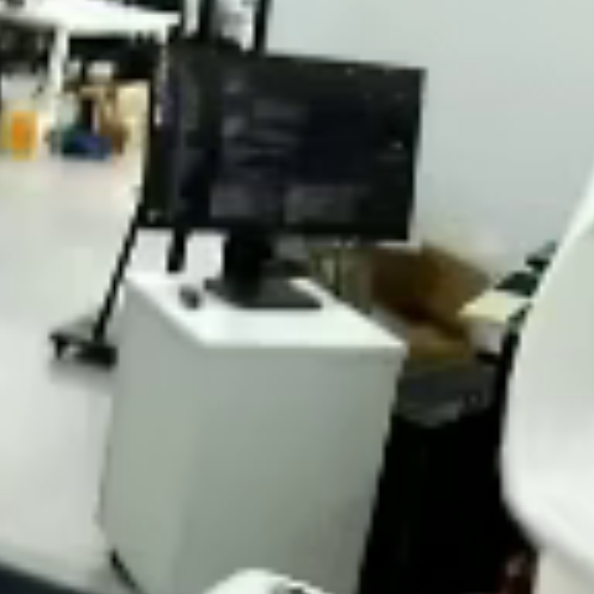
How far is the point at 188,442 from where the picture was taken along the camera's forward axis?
262.1cm

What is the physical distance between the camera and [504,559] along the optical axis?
318.1 cm

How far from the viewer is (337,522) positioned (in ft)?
9.087

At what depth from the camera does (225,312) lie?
2.750m

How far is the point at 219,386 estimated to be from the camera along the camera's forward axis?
102.43 inches

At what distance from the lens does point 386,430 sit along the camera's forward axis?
276.3 cm

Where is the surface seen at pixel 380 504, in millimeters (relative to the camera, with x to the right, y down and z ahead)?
(165, 408, 2908)

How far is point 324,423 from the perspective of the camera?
2.697 meters

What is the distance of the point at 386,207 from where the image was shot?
2956 mm

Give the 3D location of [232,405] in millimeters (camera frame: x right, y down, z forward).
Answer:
(-115, 192, 2622)

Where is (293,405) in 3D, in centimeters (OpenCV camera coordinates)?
(-0.6, 19.5, 266.2)

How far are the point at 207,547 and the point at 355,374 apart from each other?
41.9 centimetres

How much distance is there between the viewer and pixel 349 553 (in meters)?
2.804
